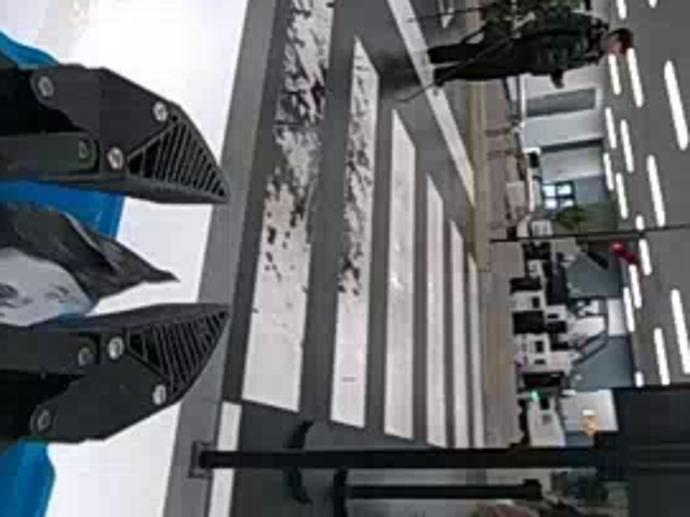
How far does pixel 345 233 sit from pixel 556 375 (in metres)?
8.074

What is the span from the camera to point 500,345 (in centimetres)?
723.9

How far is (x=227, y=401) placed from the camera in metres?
1.843

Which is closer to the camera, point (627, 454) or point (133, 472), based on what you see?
point (133, 472)

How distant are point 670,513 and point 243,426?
1.298 meters

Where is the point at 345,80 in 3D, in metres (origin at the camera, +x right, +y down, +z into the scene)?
(0.006, -0.979, 3.031)

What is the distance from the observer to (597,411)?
11.149 metres

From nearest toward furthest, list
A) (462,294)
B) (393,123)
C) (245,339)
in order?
1. (245,339)
2. (393,123)
3. (462,294)

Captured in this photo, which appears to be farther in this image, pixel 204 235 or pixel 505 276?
pixel 505 276

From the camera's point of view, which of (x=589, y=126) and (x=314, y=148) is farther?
(x=589, y=126)

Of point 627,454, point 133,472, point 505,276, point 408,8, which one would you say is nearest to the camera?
point 133,472

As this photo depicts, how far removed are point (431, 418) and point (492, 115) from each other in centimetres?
521.8

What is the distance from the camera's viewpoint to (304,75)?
100.76 inches

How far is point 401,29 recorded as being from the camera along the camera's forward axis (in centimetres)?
423.1

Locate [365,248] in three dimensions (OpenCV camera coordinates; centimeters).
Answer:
(12.1, -5.8, 307.9)

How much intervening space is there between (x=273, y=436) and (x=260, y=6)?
5.496 feet

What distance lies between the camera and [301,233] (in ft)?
7.941

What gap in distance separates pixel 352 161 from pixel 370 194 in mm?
282

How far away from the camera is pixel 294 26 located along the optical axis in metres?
2.499

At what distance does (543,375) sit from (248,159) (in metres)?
8.970

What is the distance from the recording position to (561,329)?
9.640 metres

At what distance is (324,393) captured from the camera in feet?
8.120

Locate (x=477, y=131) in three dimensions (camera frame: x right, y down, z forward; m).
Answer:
(1.781, -1.711, 7.244)
